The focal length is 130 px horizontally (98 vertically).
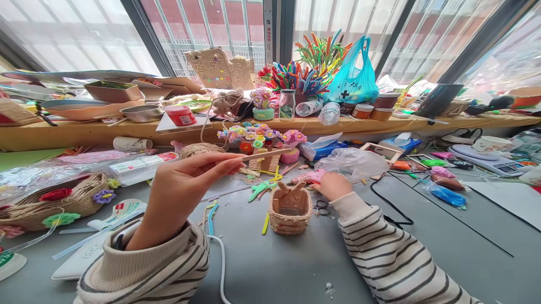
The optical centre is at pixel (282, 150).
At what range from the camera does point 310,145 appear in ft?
1.489

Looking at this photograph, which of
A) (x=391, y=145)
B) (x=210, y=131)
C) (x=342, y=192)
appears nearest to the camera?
(x=342, y=192)

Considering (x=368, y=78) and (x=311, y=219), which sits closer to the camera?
(x=311, y=219)

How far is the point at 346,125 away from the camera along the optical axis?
1.609 feet

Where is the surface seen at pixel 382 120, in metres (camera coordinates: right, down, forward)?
(0.375, -0.148, 0.502)

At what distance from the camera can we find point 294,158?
445 millimetres

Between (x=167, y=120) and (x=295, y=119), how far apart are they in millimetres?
404

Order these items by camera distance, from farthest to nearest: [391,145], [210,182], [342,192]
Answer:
1. [391,145]
2. [342,192]
3. [210,182]

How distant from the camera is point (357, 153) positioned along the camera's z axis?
0.272 metres

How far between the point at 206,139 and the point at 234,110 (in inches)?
6.46

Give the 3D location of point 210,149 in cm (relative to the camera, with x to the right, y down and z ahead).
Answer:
(-19.0, -0.1, 35.3)

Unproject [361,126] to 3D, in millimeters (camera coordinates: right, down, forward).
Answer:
(301, -116, 506)

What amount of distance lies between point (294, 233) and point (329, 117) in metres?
0.409

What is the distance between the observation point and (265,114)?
0.435 meters

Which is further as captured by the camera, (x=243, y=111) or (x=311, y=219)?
(x=243, y=111)

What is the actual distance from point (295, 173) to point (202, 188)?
12.33 inches

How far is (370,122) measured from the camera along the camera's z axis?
50.2 cm

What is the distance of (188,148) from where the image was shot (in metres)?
0.333

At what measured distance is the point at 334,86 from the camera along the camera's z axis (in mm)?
553

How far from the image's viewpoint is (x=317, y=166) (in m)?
0.387

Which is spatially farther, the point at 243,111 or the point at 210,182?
the point at 243,111

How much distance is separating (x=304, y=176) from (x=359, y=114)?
39.0cm

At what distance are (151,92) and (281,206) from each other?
3.661ft
